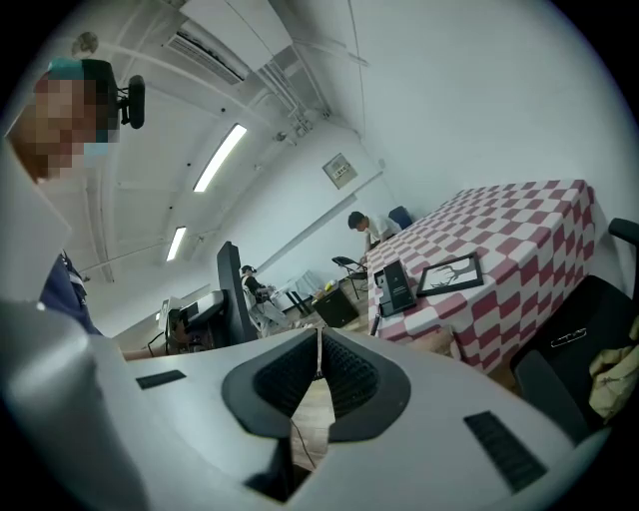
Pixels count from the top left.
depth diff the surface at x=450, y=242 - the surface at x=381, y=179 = -1.9 metres
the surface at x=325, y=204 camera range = 2.9 metres
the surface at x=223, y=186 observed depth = 2.7 metres
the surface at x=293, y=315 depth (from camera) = 3.4 metres
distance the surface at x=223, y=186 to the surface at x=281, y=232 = 1.6 metres
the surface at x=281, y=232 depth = 3.3 metres
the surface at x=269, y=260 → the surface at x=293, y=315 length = 1.4 metres
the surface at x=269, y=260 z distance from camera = 3.6 metres
